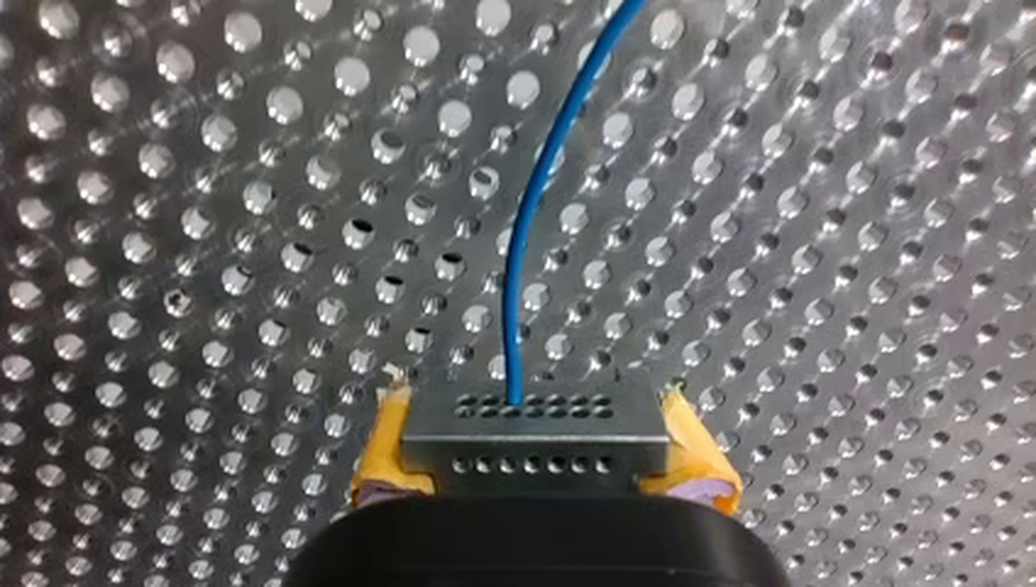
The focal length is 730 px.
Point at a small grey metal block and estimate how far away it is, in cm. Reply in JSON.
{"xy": [580, 441], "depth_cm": 11.1}
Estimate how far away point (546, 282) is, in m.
0.23
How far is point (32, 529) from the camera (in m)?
0.27
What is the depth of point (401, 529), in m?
0.08
